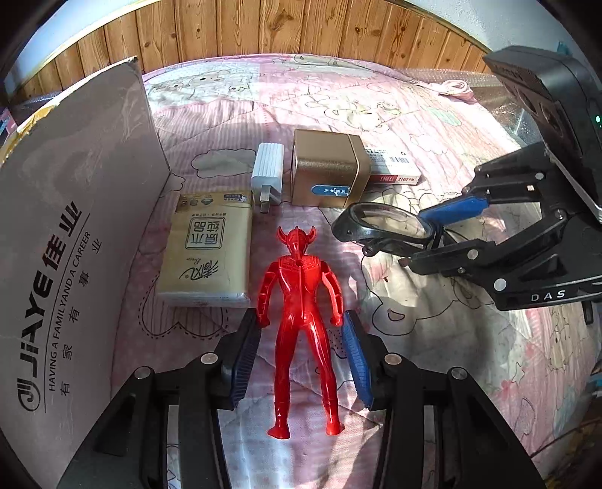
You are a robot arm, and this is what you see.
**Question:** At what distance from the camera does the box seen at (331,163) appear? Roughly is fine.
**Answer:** roughly 14 cm

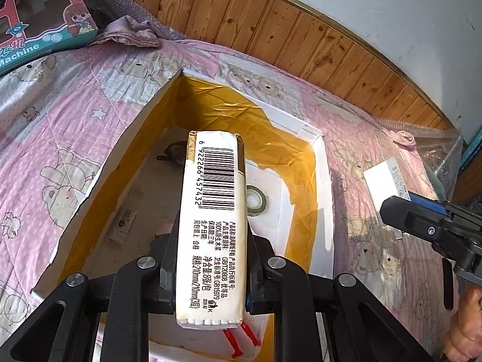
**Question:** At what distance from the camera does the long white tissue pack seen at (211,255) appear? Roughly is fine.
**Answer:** roughly 7 cm

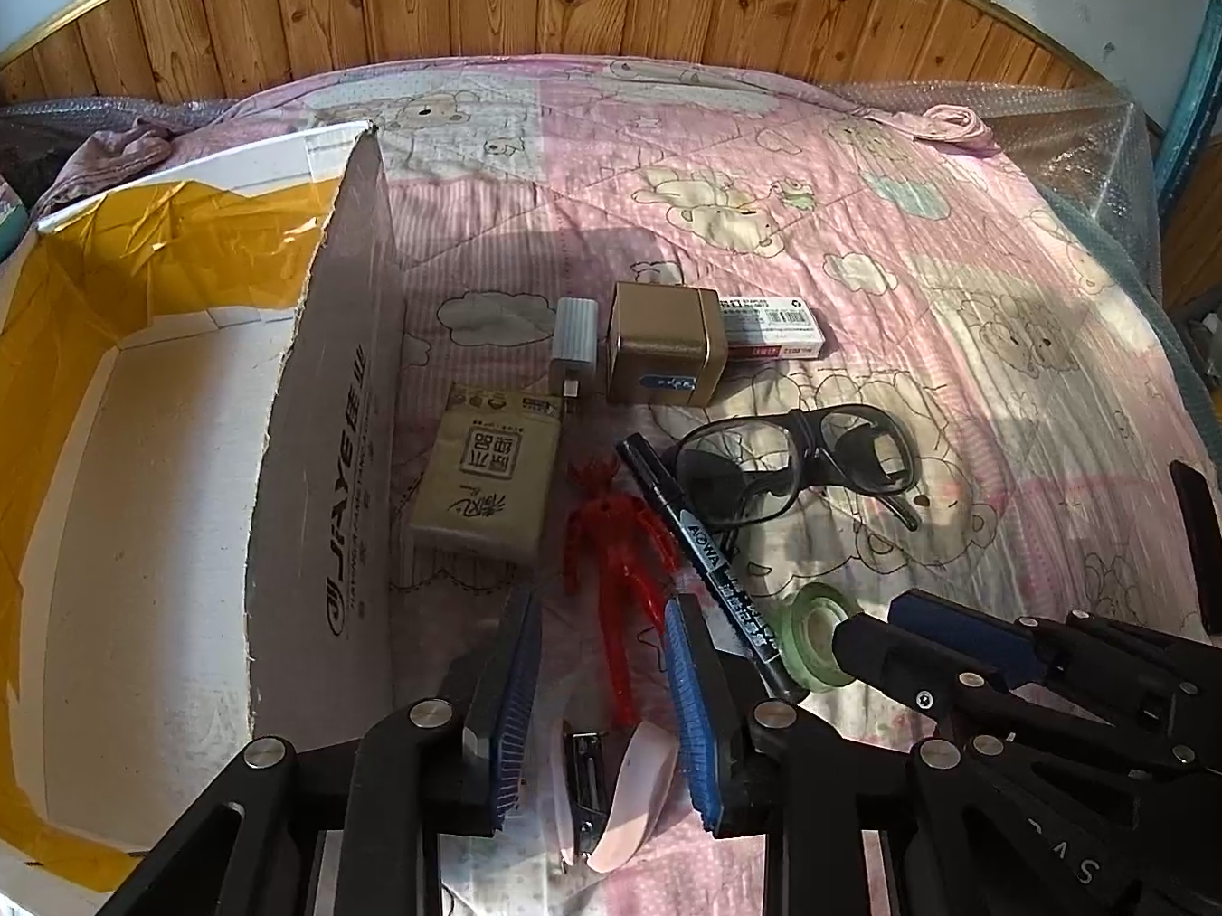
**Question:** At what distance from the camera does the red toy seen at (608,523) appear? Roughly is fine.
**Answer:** roughly 24 cm

